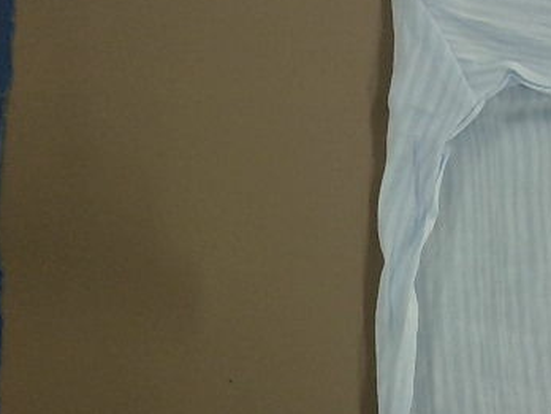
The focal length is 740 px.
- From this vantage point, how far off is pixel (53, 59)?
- Around 0.272 metres.
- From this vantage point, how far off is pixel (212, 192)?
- Around 0.273 metres.
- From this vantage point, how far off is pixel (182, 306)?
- Around 0.268 metres.
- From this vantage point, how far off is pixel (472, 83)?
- Around 0.282 metres.
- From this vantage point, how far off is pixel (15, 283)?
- Around 0.263 metres.
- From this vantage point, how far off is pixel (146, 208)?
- Around 0.270 metres.
